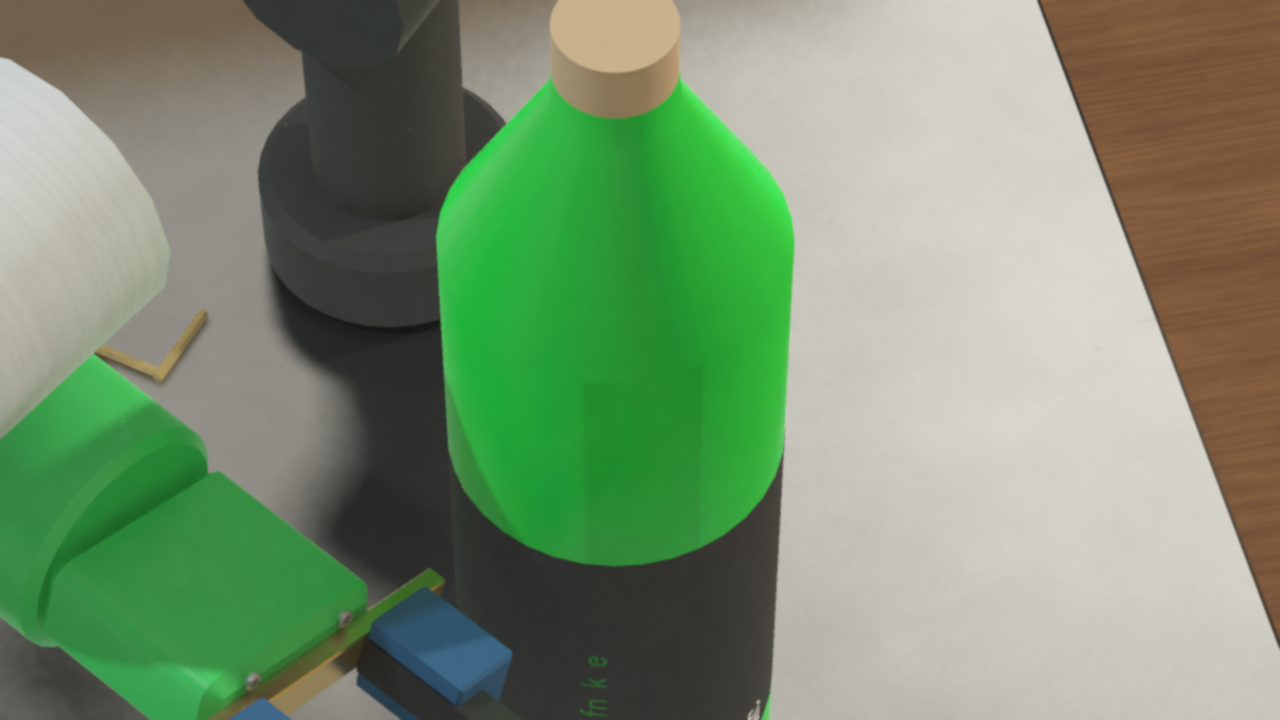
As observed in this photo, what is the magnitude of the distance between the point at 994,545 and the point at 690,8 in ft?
0.77

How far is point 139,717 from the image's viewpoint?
1.19m

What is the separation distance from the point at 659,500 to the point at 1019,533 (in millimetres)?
243

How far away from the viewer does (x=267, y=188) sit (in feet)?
4.17

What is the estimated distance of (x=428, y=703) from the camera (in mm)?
1011

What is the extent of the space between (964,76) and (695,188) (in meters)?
0.40

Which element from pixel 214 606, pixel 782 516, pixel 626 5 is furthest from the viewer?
pixel 782 516

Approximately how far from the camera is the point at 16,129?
95.4 centimetres

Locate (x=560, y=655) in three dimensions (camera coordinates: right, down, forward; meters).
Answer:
(-0.021, 0.078, 1.073)

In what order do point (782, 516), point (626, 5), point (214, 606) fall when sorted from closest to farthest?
point (626, 5) → point (214, 606) → point (782, 516)

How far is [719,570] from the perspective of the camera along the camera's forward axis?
1054mm

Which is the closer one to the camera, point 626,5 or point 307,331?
point 626,5

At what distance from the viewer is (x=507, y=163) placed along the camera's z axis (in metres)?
0.97

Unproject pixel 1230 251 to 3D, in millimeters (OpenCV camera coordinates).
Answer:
(363, -67, 2511)

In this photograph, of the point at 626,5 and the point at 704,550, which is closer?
the point at 626,5

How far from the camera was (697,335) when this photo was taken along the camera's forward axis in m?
0.97

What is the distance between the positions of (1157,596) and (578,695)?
8.52 inches

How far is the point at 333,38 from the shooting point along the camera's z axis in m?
1.18

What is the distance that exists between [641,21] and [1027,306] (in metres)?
0.37

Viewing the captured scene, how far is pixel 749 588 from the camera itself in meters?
1.08

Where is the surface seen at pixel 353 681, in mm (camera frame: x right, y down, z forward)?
(-84, 94, 1199)

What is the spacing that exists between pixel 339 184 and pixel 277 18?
0.268 feet

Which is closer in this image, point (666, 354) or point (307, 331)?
point (666, 354)
